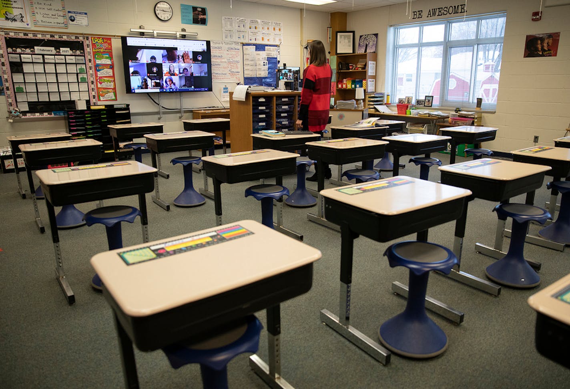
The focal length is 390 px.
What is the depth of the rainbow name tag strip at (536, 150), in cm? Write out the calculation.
Edges: (517, 151), (554, 148)
True size ≈ 31.2 cm
Apparent size = √((554 - 517)² + (151 - 148)²) = 37 px
Distance from the camera = focal length · true size / apparent size = 390 · 31.2 / 37 = 328.9 cm
